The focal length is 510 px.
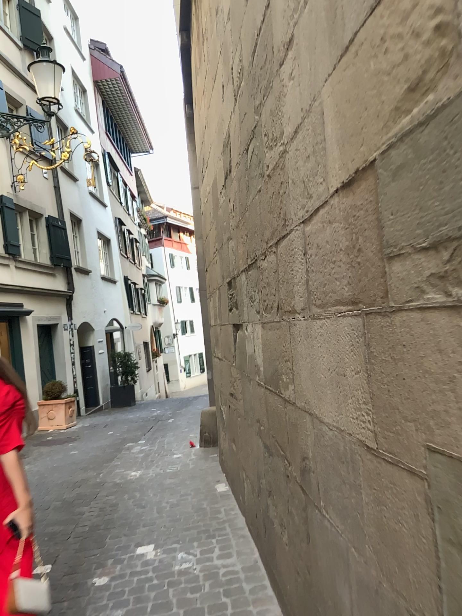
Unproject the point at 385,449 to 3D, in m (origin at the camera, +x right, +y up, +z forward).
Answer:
(0.32, -0.31, 1.06)

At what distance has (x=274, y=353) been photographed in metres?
2.10

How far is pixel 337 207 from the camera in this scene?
125cm

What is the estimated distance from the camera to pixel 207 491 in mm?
4262

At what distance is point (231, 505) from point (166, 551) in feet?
2.60

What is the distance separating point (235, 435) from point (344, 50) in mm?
2942

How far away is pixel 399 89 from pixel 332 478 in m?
1.03

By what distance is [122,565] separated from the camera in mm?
3047

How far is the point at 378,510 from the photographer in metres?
1.11

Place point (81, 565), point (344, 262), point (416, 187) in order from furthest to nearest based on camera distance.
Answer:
1. point (81, 565)
2. point (344, 262)
3. point (416, 187)

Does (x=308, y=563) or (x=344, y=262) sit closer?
(x=344, y=262)

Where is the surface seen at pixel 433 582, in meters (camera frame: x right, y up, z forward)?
(0.36, -0.50, 0.92)

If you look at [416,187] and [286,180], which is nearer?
[416,187]

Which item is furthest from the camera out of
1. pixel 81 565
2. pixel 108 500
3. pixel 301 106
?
pixel 108 500

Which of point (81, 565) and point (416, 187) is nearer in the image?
point (416, 187)

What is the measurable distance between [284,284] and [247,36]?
1.26 meters

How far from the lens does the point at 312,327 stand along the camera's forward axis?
1519 mm

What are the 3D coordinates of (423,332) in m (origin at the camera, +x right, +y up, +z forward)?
(0.33, -0.05, 0.88)

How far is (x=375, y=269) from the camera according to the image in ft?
3.44

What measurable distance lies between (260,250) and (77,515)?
2.96 m

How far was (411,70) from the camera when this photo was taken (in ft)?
2.82

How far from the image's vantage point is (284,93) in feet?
5.51

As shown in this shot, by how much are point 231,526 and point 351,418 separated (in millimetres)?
2494
